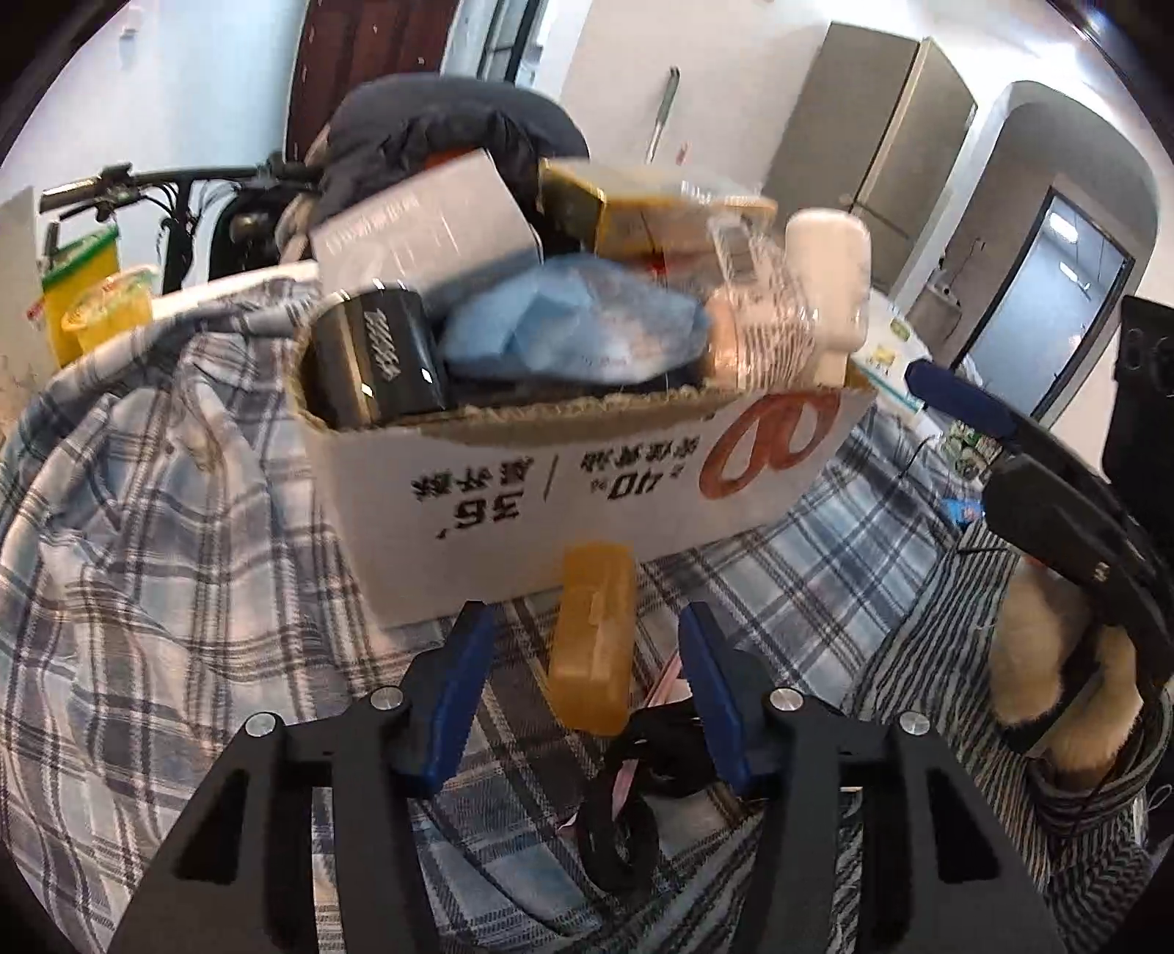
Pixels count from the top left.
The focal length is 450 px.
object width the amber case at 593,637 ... 2.4 centimeters
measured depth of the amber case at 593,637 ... 12.5 centimeters
